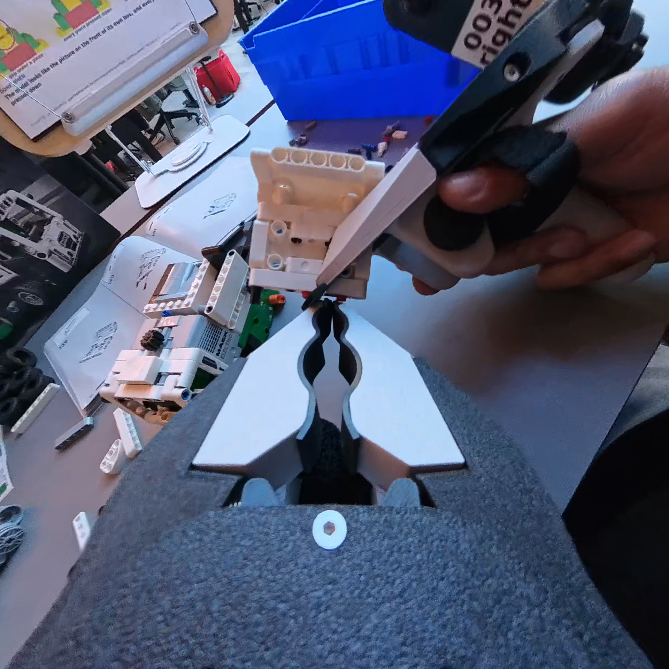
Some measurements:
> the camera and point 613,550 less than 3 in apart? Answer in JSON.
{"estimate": false}
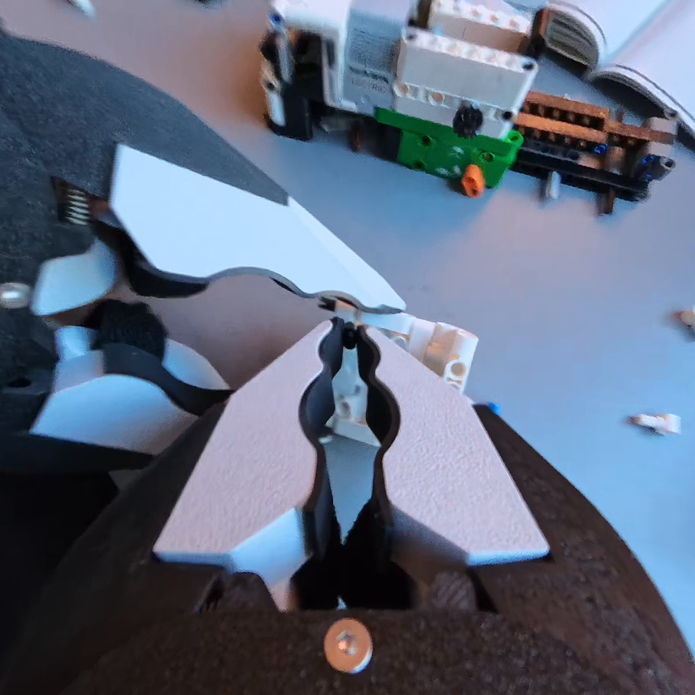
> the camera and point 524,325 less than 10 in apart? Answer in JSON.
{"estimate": true}
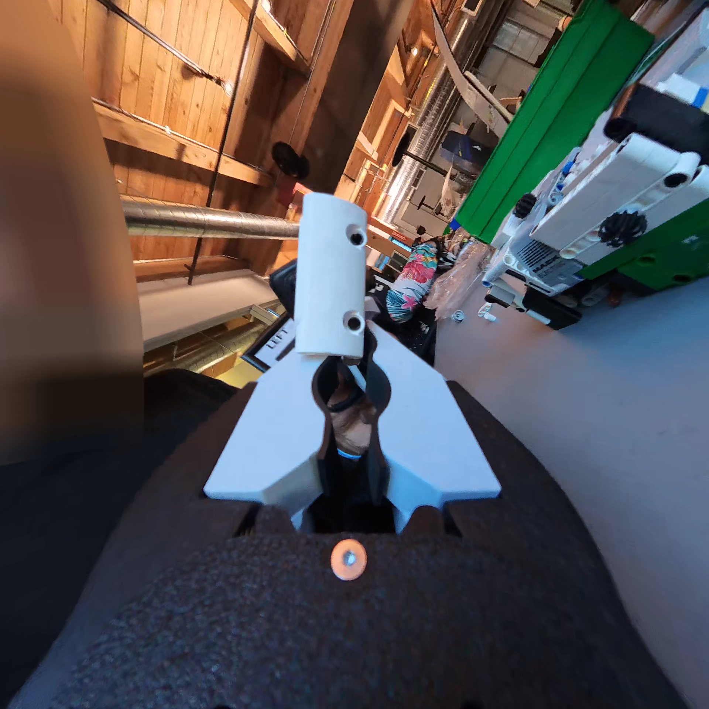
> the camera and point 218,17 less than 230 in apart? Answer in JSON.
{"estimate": true}
